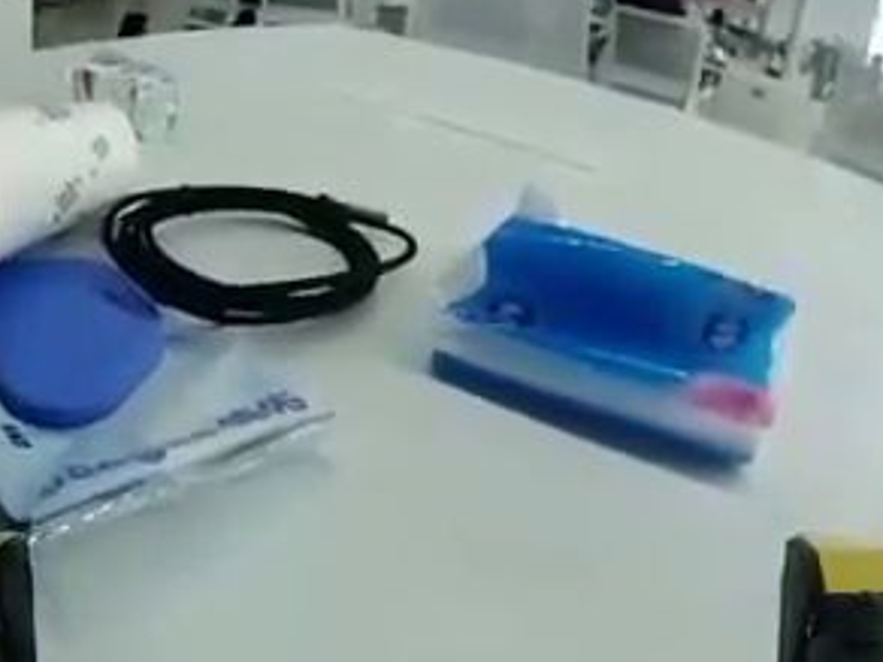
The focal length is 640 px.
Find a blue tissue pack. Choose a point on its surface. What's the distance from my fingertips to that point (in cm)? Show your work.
Where the fingertips would meet: at (454, 523), depth ≈ 12.8 cm
Blue tissue pack: at (642, 349), depth ≈ 23.6 cm
Forward = object depth - fingertip depth = 23.6 - 12.8 = 10.8 cm
Right of the fingertips ≈ 8.3 cm
Down from the fingertips ≈ -2.1 cm
Straight-line distance = √(forward² + right² + down²) = √(10.8² + 8.3² + (-2.1)²) = 13.8 cm
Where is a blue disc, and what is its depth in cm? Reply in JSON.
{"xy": [65, 334], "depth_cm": 21.7}
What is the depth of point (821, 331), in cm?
34.3
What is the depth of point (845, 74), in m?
2.020
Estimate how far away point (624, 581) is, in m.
0.171
